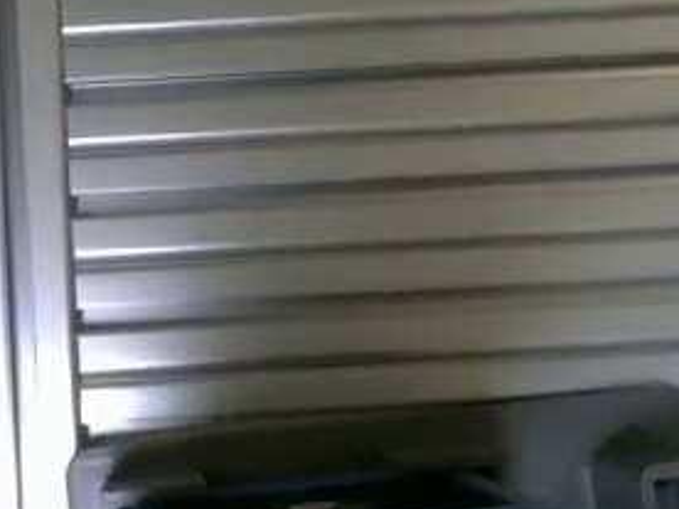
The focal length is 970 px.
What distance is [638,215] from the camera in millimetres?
363

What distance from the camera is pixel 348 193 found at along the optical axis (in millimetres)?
348

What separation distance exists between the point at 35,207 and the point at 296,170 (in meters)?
0.092

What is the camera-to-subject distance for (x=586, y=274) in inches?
14.07

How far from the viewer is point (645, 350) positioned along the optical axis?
0.358m

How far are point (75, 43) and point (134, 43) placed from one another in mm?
21

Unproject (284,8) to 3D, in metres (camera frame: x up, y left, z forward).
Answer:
(0.087, 0.021, 0.351)

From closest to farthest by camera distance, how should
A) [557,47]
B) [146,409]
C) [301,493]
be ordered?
[301,493] → [146,409] → [557,47]

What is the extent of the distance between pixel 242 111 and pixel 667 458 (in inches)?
7.09

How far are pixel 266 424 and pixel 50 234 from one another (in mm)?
101

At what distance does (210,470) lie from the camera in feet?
1.069

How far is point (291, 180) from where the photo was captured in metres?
0.345

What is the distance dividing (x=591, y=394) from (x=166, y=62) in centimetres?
18.8

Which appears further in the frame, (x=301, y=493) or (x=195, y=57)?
(x=195, y=57)

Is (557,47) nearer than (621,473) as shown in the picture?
No

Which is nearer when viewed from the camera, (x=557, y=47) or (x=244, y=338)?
(x=244, y=338)

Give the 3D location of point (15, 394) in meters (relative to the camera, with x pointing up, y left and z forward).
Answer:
(-0.049, 0.113, 0.324)

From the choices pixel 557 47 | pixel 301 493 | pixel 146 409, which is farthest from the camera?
pixel 557 47

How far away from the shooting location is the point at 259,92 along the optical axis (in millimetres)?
347

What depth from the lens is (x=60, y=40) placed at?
0.338m

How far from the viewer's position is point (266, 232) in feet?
1.121

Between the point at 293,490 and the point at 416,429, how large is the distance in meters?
0.055

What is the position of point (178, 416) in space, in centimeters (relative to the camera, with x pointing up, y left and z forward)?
(-5.6, 5.6, 33.0)
